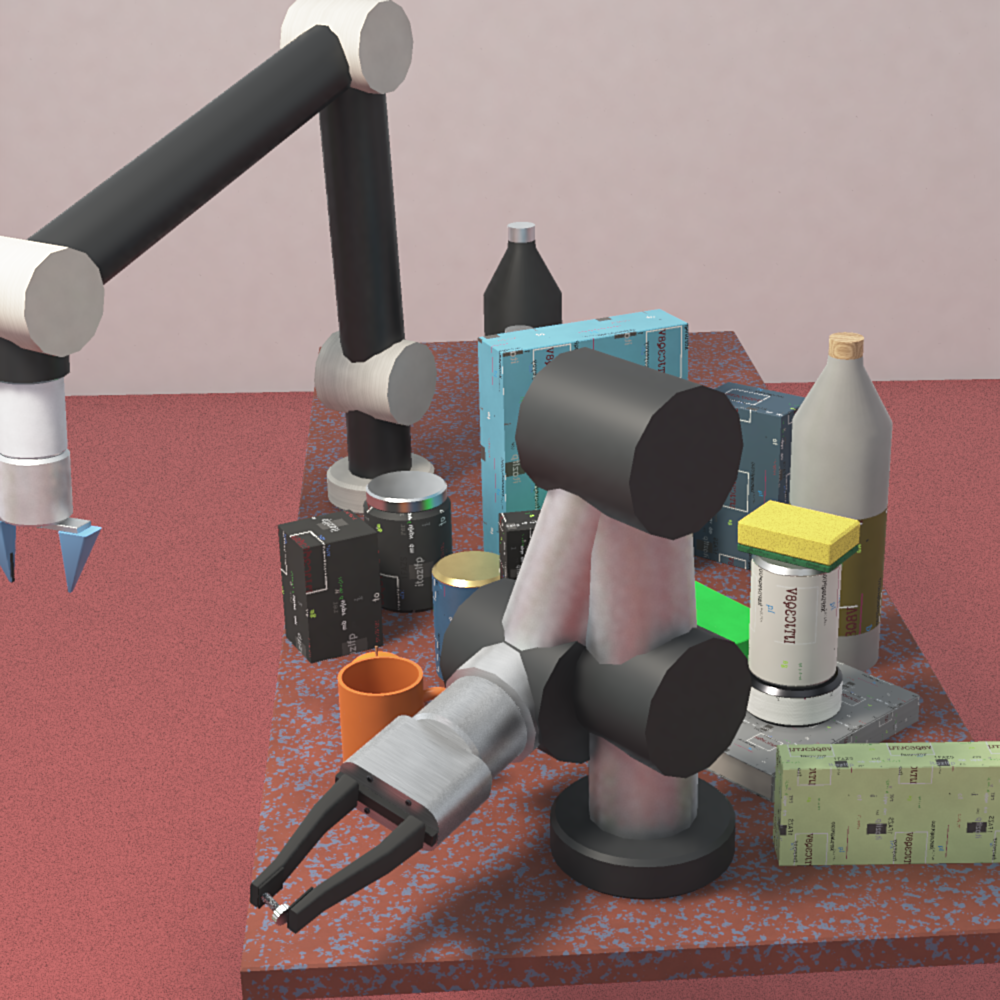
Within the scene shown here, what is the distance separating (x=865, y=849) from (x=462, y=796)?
1.091 feet

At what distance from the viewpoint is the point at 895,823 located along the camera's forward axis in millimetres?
1386

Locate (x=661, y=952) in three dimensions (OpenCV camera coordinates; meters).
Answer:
(0.116, 0.324, 1.312)

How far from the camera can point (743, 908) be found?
135.2cm

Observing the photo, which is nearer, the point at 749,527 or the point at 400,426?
the point at 749,527

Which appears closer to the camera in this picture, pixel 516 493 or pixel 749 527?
pixel 749 527

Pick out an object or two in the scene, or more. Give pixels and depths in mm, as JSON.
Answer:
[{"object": "bolt", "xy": [278, 910], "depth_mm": 1189}, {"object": "jar", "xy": [409, 535], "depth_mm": 1791}]

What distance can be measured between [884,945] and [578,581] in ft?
1.126

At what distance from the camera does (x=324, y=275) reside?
4.443 m

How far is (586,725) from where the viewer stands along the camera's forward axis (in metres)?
1.360

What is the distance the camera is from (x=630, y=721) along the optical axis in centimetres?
130.8

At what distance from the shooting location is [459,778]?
50.45 inches

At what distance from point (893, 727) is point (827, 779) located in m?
0.229

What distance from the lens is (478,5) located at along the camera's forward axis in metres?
4.198

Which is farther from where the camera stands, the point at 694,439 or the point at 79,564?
the point at 79,564

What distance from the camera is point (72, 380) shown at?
4.552m

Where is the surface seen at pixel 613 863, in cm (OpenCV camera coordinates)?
(8.4, 26.9, 135.5)

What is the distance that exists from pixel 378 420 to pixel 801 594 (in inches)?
27.03
